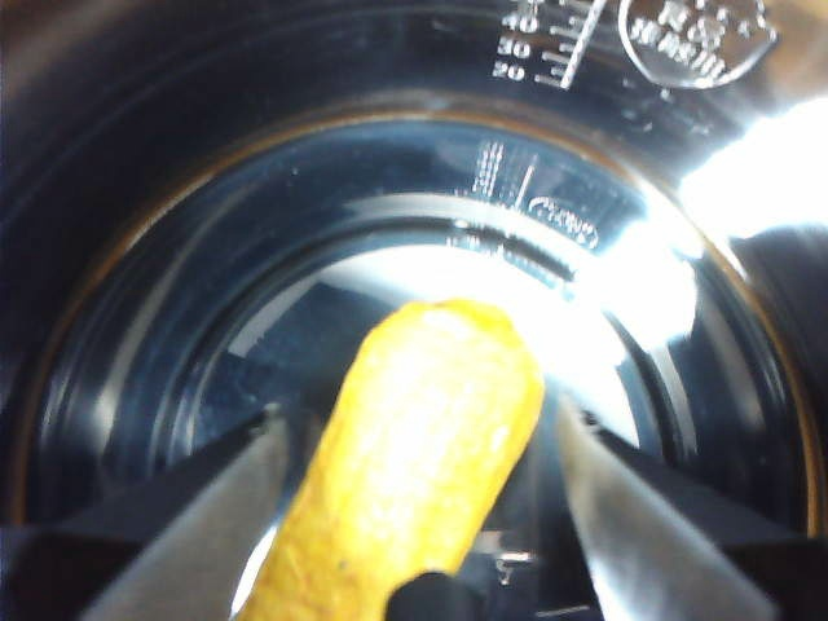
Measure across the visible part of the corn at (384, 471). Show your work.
True size ≈ 3.8 cm
Endpoints: (318, 441), (485, 517)
Size in pixels = √((485 - 318)² + (517 - 441)²) = 183 px
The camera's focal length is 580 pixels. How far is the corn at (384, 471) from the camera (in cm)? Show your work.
Distance from the camera = focal length · true size / size in pixels = 580 · 3.8 / 183 = 12.0 cm
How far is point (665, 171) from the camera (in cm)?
14.4
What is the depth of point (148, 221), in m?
0.141
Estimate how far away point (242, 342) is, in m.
0.163
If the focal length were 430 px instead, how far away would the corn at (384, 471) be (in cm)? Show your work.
Distance from the camera = focal length · true size / size in pixels = 430 · 3.8 / 183 = 8.9 cm
